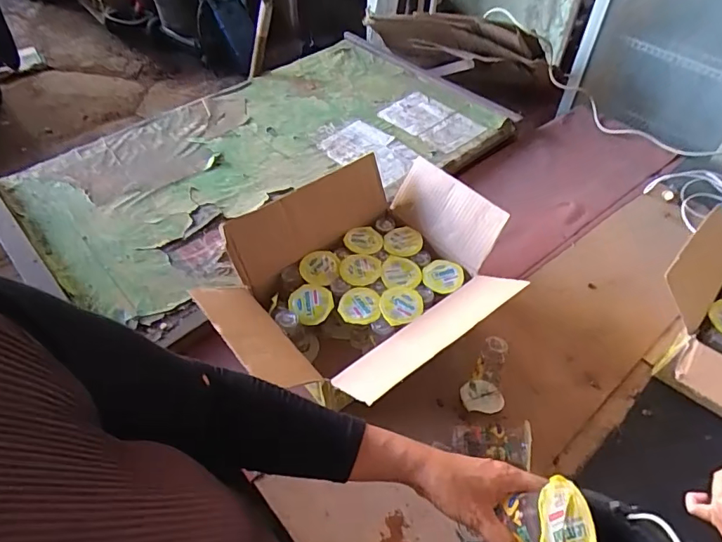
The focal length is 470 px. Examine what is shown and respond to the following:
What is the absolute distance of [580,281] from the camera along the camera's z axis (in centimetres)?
99.4

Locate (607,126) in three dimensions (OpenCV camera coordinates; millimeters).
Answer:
(699, -412, 1341)

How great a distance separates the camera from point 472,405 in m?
0.81

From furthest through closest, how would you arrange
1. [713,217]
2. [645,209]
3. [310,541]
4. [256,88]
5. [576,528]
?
[256,88] > [645,209] > [713,217] > [310,541] > [576,528]

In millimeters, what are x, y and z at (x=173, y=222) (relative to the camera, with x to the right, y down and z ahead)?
(-407, -106, 1022)

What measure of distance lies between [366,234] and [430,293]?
0.561 ft

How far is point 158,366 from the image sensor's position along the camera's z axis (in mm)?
418

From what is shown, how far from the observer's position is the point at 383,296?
0.81 m

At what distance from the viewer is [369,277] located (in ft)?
2.76

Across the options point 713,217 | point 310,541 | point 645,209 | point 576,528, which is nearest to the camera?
point 576,528

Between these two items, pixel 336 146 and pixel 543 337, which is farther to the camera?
pixel 336 146

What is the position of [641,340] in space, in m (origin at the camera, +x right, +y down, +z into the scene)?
(0.537, 0.132, 0.903)

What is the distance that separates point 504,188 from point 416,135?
26.6 centimetres

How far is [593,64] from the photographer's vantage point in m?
1.46

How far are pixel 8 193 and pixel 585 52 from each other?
1600 mm

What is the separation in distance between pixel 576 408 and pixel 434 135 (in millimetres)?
756

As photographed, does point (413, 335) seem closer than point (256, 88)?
Yes

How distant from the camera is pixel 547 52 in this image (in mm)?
1524

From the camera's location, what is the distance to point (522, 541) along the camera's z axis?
404 millimetres

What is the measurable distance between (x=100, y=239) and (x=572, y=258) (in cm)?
101.1

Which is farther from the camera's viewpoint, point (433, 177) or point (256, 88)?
point (256, 88)

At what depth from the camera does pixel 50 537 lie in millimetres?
251

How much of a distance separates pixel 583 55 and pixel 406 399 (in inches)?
49.40
